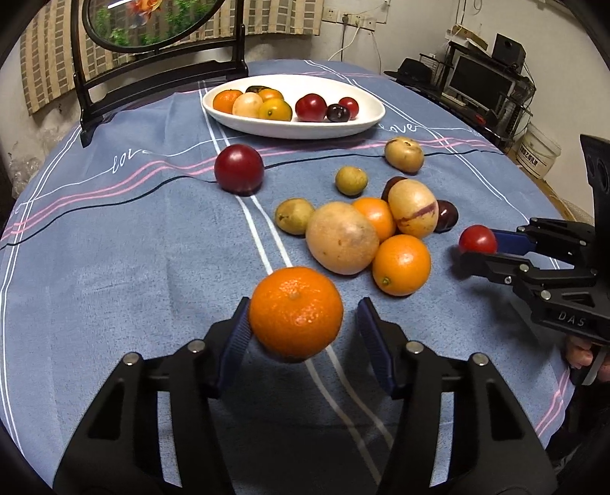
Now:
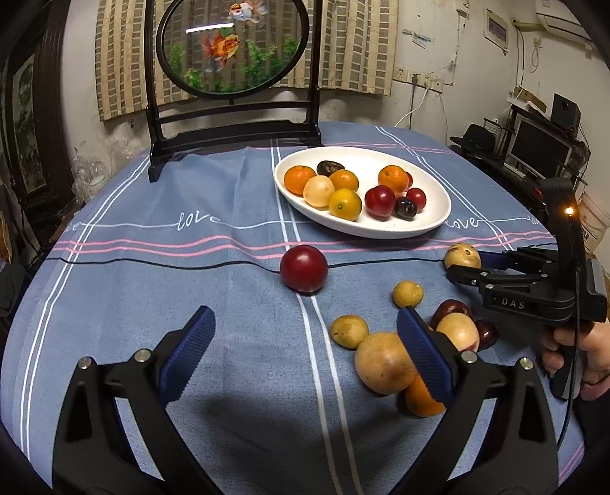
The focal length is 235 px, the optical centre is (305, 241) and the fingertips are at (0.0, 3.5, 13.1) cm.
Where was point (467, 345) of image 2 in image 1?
[425, 203]
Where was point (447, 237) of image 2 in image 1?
[384, 138]
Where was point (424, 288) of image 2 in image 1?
[368, 176]
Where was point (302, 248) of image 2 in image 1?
[235, 147]
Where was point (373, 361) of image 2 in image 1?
[326, 229]
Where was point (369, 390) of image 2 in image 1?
[331, 273]
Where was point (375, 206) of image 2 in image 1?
[306, 113]
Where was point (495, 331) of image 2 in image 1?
[454, 210]
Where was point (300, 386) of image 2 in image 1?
[253, 282]
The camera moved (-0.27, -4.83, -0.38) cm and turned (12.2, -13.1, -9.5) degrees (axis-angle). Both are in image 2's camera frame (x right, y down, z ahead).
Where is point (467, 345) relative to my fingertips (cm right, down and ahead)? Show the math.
Same point in image 1: (425, 203)
Lens distortion: too large to triangulate
Estimated depth: about 11.1 cm
Right of the camera: about 10.2 cm
Down from the camera: about 6.6 cm
From the fingertips = (right, down, depth) - fingertips = (10.2, 6.6, 11.1) - (0.0, 3.5, 13.1) = (10.2, 3.1, -2.0) cm
Between the fingers? no
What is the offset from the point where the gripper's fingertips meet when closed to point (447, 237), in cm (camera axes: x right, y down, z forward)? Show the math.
Same point in image 1: (384, 138)
Lens distortion: too large to triangulate
Estimated depth: about 26.7 cm
Right of the camera: about 18.6 cm
Down from the camera: about -0.5 cm
From the fingertips = (right, down, depth) - fingertips = (18.6, -0.5, 26.7) - (0.0, 3.5, 13.1) = (18.6, -4.0, 13.6) cm
Between the fingers? no
